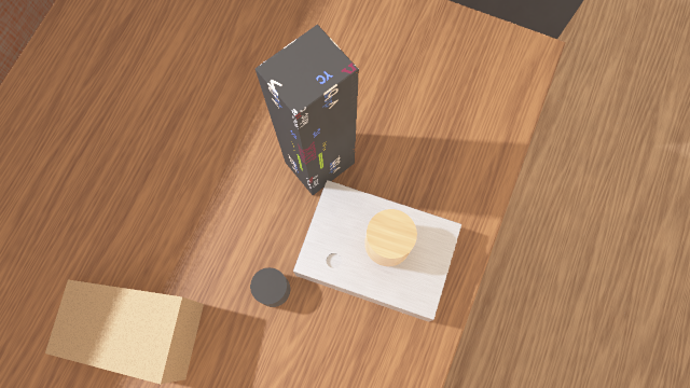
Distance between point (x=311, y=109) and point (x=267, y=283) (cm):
21
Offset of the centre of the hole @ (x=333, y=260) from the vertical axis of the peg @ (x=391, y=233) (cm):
6
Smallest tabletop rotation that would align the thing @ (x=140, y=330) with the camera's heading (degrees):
80
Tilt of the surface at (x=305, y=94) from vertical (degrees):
90
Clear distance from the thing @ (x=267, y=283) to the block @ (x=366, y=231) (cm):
1
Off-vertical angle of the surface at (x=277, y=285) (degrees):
90
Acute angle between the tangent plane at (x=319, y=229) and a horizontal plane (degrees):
0
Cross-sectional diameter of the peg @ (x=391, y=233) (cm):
5
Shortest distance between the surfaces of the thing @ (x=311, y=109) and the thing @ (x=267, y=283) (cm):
9
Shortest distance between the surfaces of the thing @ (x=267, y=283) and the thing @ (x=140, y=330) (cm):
6
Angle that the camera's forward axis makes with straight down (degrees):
16
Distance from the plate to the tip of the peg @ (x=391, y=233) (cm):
5
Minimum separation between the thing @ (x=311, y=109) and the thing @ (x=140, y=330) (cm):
17
